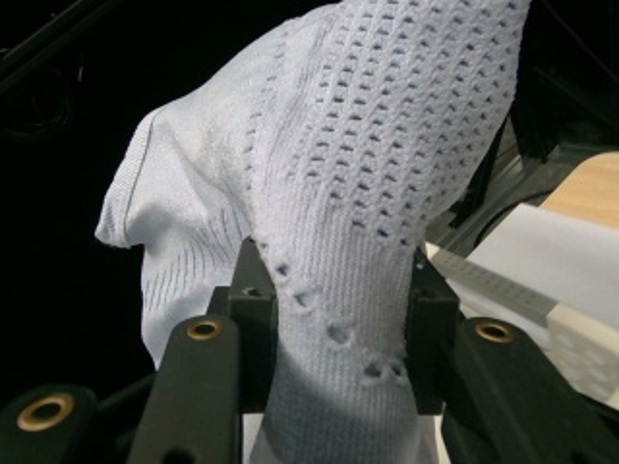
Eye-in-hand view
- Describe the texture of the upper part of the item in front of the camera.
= Knitted with rows of small holes
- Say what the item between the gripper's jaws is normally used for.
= Wearing as clothing
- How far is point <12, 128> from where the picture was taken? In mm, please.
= 705
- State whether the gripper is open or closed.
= The gripper is partly open, with its jaws closed around a piece of fabric.
